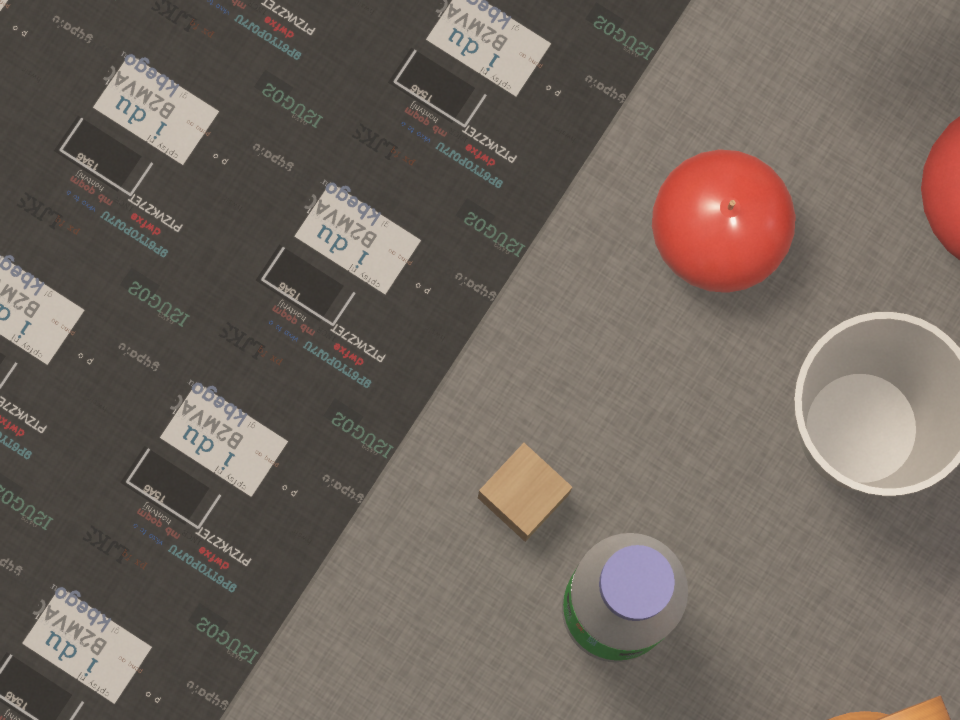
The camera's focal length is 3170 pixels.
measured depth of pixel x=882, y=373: 4.7 feet
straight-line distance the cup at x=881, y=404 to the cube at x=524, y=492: 0.6 feet
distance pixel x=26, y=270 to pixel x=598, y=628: 3.1 feet
